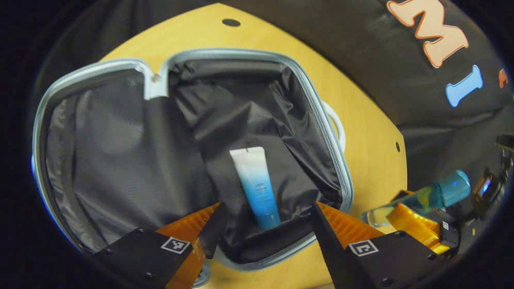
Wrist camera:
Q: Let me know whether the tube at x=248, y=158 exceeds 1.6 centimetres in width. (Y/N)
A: Y
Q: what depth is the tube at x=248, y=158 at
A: 217 millimetres
